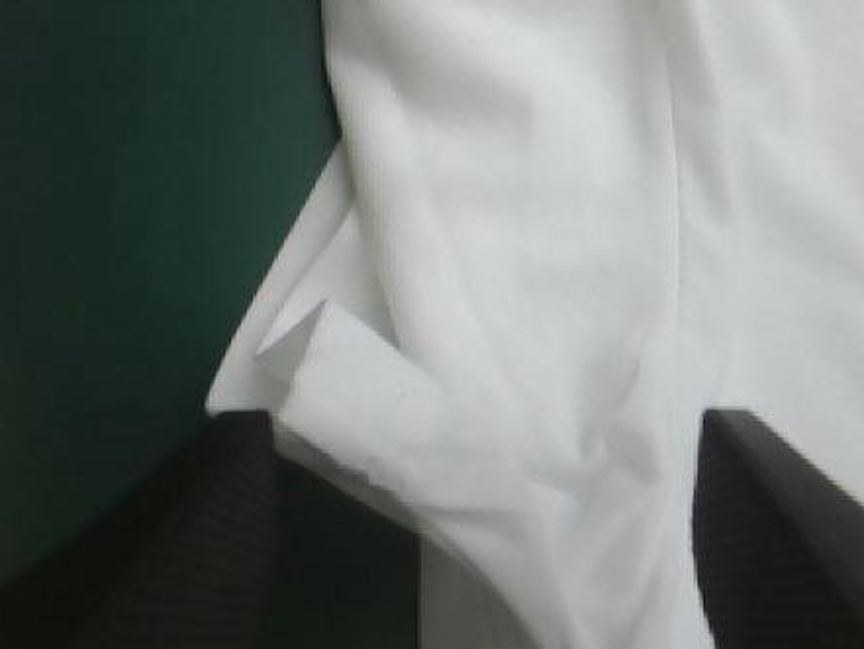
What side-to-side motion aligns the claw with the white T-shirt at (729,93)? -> Just about 5.3 cm right.
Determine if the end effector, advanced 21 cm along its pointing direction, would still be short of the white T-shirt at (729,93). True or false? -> False.
